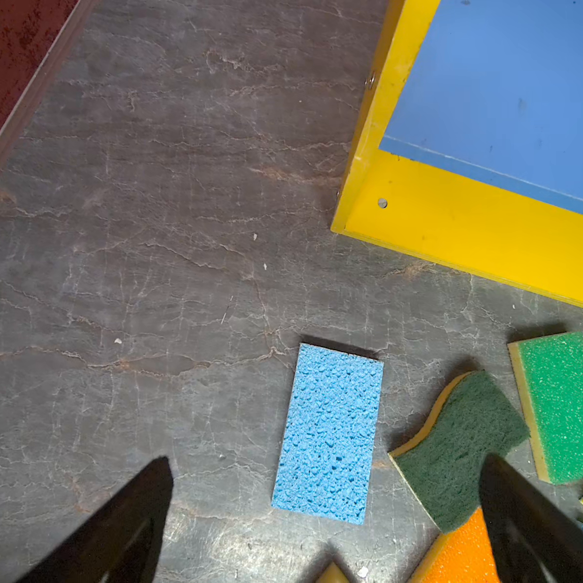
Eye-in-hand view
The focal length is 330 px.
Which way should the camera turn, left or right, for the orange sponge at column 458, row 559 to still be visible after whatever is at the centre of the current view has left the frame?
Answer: right
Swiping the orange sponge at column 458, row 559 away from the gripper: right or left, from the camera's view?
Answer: right
